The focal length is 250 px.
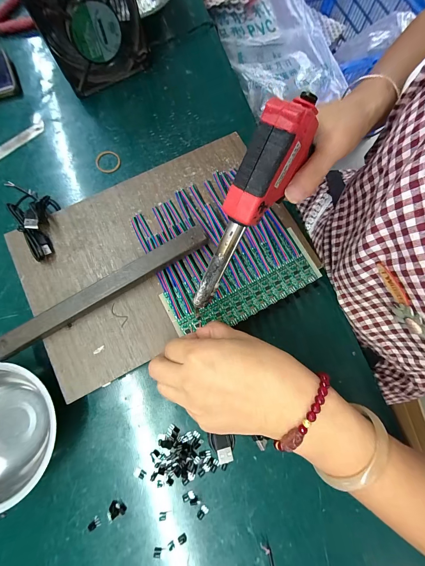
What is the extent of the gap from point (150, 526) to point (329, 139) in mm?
391

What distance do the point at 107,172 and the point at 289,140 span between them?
265mm

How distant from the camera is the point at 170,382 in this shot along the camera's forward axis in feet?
0.64

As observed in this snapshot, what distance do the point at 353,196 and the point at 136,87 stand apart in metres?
0.34

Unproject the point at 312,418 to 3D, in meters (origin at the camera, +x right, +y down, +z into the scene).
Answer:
(0.064, 0.087, 0.160)

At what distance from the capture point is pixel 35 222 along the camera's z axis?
26.9 centimetres

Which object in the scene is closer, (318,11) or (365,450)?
(365,450)

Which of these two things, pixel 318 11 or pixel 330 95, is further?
pixel 318 11

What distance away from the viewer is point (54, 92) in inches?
14.38

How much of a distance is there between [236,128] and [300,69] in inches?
25.12

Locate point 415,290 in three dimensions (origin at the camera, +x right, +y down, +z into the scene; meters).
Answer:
(0.154, 0.006, 0.189)

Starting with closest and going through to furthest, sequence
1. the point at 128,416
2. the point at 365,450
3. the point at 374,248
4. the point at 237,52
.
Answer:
the point at 365,450, the point at 374,248, the point at 128,416, the point at 237,52

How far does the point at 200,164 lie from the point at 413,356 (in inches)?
12.11

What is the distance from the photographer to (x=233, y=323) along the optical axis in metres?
0.26

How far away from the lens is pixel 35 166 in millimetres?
337

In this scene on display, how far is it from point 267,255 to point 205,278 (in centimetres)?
9.2

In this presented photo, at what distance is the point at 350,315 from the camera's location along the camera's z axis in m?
0.28

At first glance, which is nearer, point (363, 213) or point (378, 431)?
point (378, 431)

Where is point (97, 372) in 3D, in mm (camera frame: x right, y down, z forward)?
(-116, 90, 250)

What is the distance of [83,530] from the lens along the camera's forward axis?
24.7cm

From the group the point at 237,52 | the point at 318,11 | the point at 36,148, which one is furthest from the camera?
the point at 318,11

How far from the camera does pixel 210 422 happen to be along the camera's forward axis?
0.602 ft

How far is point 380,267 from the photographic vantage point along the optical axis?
215 millimetres
